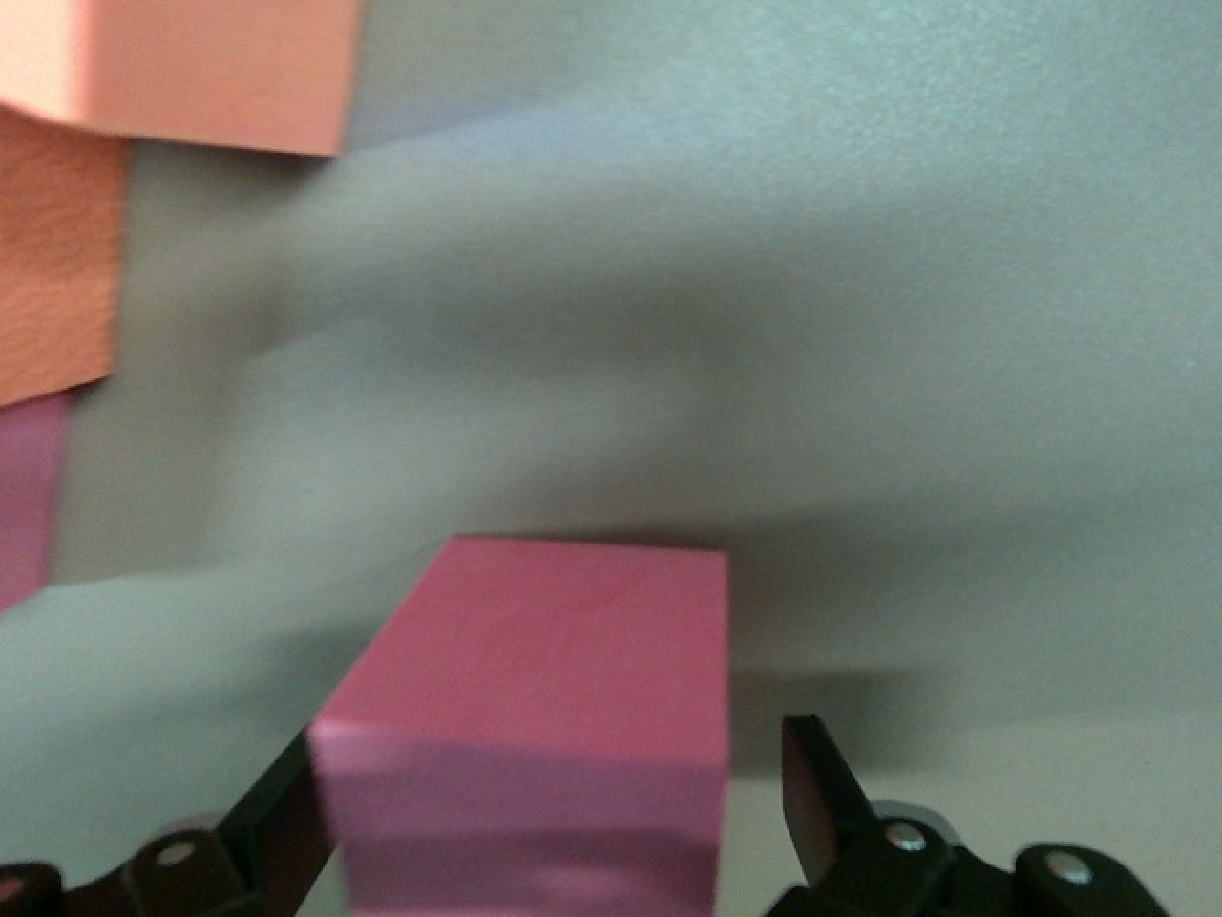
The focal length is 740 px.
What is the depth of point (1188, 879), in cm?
16.1
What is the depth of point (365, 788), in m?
0.106
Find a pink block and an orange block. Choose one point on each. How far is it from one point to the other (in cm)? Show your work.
Pink block: at (524, 744), depth ≈ 10.0 cm
Orange block: at (62, 176), depth ≈ 13.0 cm
Offset across the image ≈ 12.4 cm
Depth offset = 13.0 - 10.0 = 3.0 cm
Straight-line distance = √(offset across the image² + depth offset²) = √(12.4² + 3.0²) = 12.8 cm
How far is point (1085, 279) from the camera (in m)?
0.123
